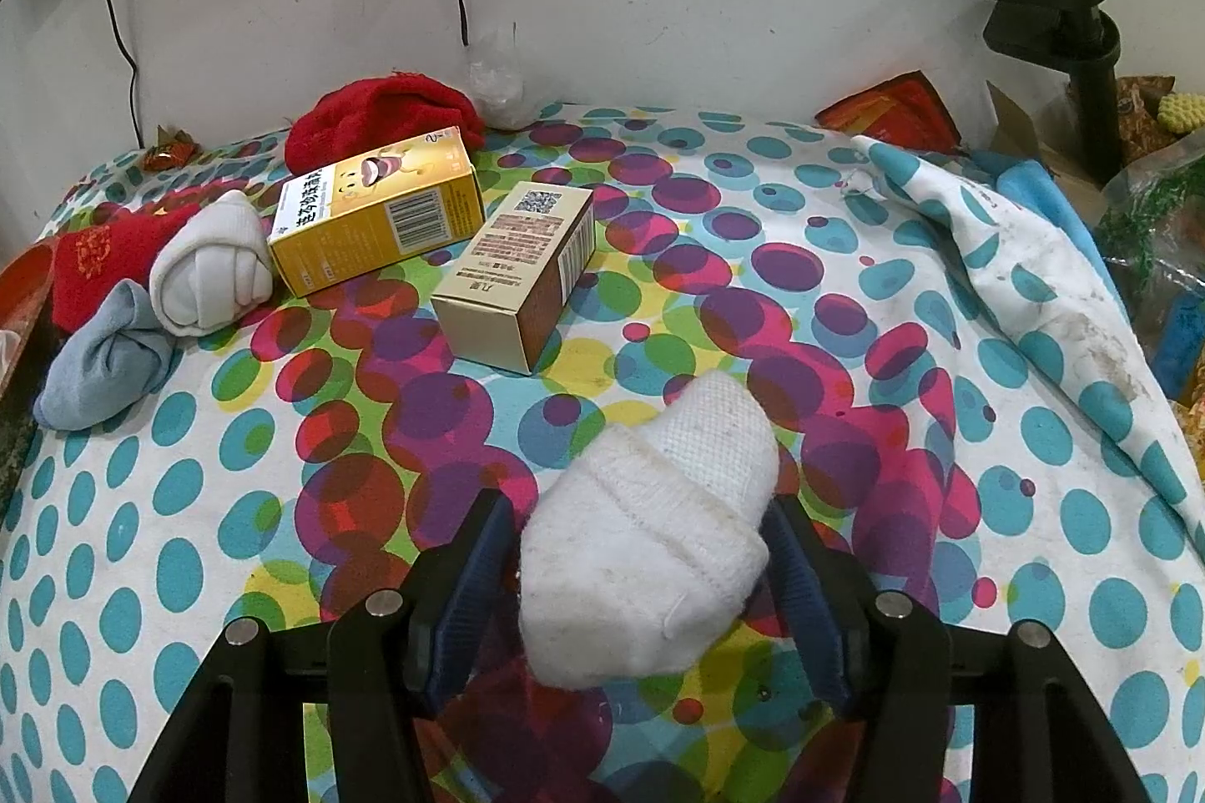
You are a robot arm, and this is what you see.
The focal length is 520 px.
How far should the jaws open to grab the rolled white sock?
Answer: 1.7 in
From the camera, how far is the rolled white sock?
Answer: 3.4 in
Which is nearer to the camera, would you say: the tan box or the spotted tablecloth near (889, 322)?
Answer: The tan box
